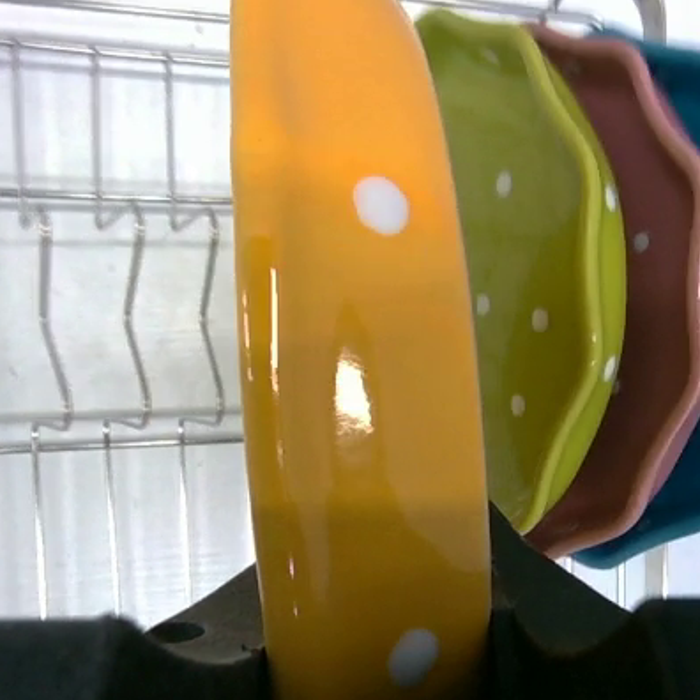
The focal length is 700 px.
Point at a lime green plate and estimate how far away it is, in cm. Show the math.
Position in the image: (532, 264)
Edges: (504, 24), (574, 476)
Apparent size = √((574 - 504)² + (476 - 24)²) = 457 px
True size ≈ 13.3 cm
Distance = focal length × true size / apparent size = 700 × 13.3 / 457 = 20.4 cm
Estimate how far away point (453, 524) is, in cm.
7.4
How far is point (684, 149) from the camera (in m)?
0.189
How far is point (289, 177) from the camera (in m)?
0.071
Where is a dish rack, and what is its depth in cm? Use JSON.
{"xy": [48, 191], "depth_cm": 31.3}
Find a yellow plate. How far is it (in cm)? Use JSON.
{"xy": [347, 319], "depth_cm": 7.1}
